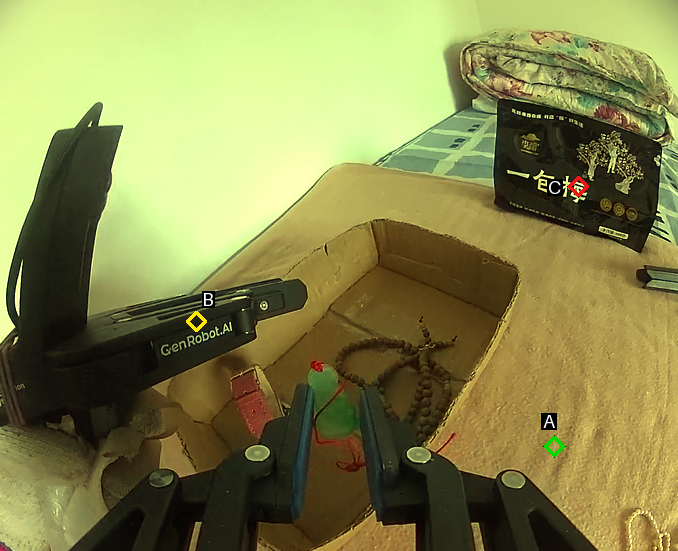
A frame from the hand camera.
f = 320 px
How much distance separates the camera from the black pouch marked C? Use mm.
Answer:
304 millimetres
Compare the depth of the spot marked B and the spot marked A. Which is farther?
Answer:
the spot marked A
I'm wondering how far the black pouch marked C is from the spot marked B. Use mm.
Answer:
429 millimetres
